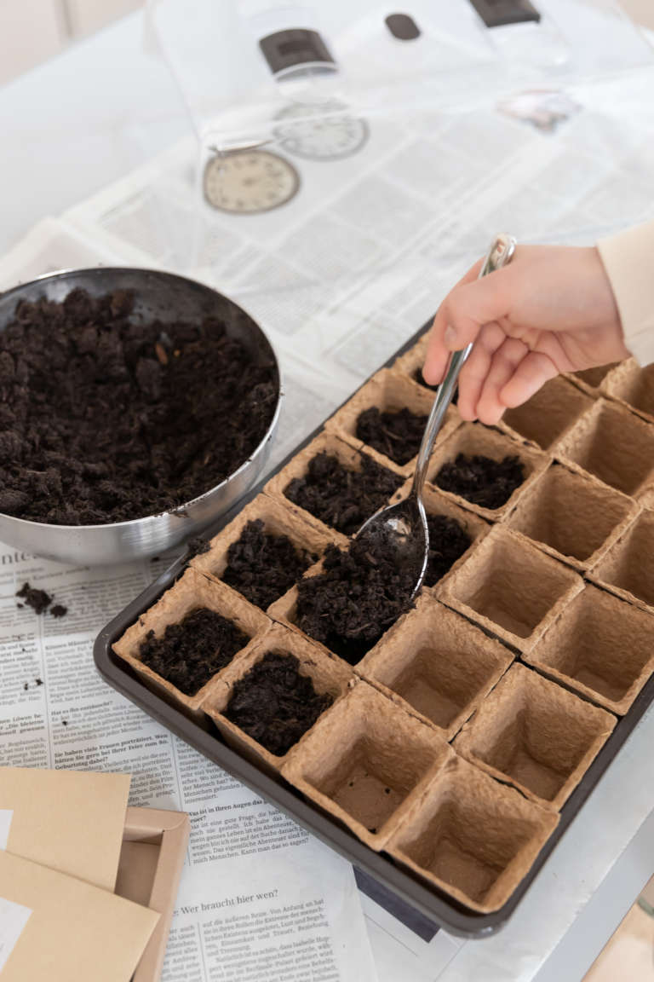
The picture puts the metal spoon at a depth of 0.62 metres.
The camera is separated from the spot at pixel (559, 759) by 0.60 metres.
Measured point to point, the peat pot cell at pixel (473, 835) and the spot at pixel (548, 713) are 0.06 metres apart.
